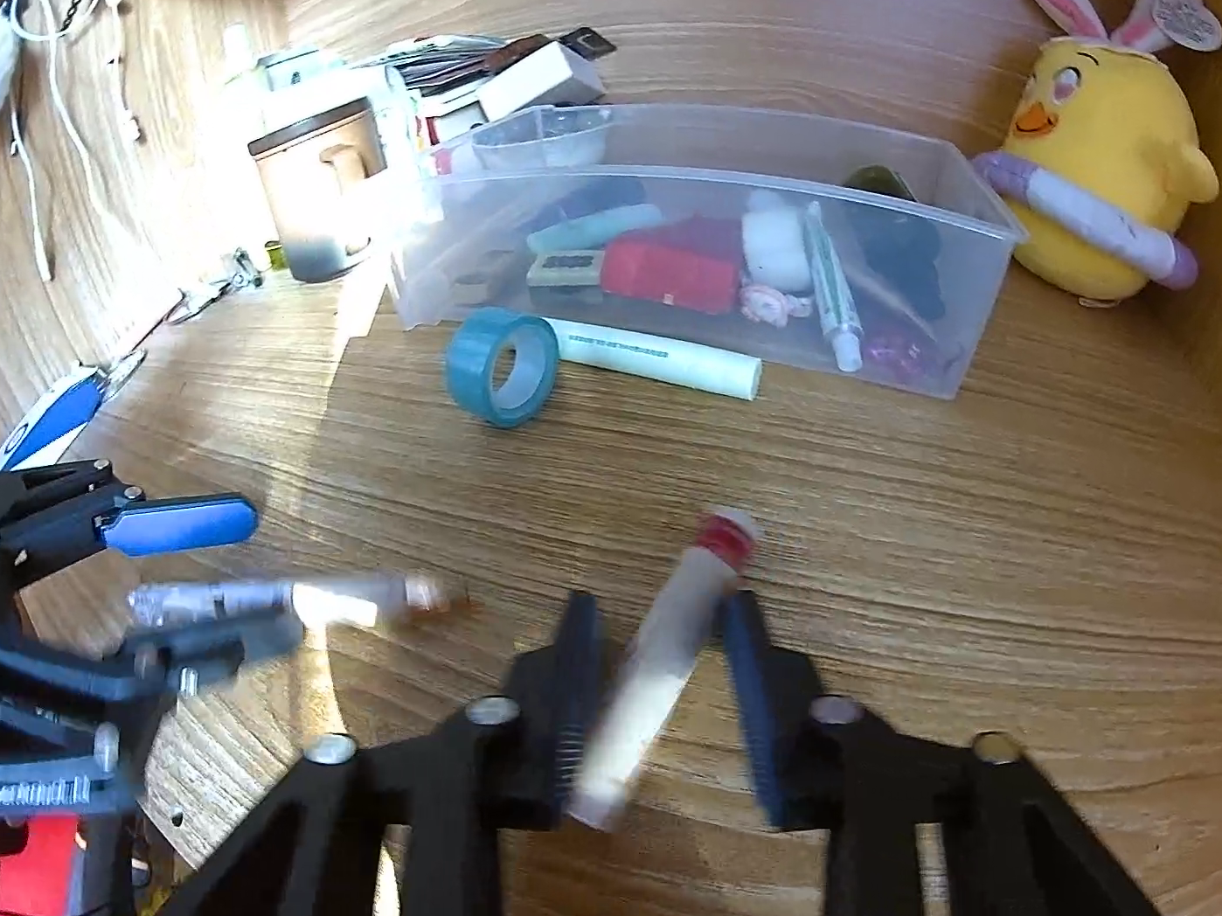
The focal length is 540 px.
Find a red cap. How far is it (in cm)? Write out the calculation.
Location: (725, 538)
Edges: (704, 518), (752, 550)
Apparent size = √((752 − 704)² + (550 − 518)²) = 58 px
Actual size ≈ 1.6 cm
Depth = focal length × actual size / apparent size = 540 × 1.6 / 58 = 14.9 cm
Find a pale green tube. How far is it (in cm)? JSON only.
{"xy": [668, 356], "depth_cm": 18.9}
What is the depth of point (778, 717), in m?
0.076
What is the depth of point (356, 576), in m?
0.145
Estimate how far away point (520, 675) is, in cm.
8.8
